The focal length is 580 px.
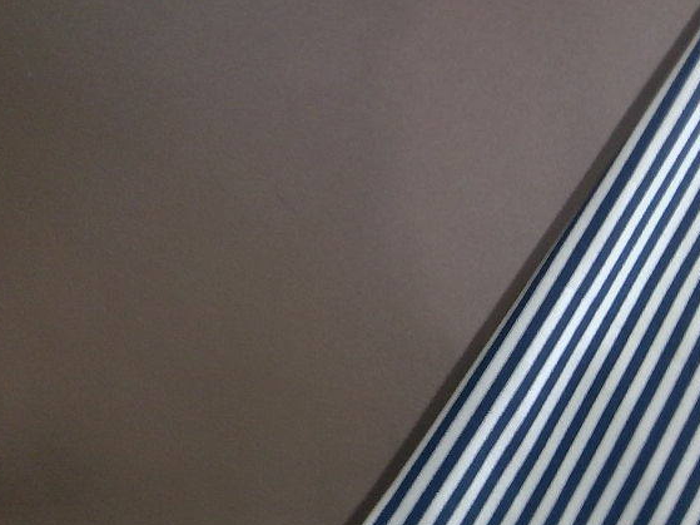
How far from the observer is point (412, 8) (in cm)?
17.7

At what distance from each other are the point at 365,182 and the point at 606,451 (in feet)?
0.331

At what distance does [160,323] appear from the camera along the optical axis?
0.167m

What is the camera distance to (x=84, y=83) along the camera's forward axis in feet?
0.579

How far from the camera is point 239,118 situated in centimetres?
17.4

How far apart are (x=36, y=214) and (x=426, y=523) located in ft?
0.462

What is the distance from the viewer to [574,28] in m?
0.175

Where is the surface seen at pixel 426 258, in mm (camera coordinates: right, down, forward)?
(22, -1, 167)

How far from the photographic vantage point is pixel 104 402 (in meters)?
0.164

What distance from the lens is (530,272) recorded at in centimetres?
16.6

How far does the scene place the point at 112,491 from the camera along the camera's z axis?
6.35 inches

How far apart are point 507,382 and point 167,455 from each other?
0.096m

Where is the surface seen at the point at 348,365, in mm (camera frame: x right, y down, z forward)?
(0, 29, 164)

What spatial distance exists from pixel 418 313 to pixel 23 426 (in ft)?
0.377

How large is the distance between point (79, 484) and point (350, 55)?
0.145 metres

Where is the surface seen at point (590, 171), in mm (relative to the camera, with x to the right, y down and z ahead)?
(70, -27, 169)

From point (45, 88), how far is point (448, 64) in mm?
121

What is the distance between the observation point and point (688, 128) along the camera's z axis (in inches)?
6.62
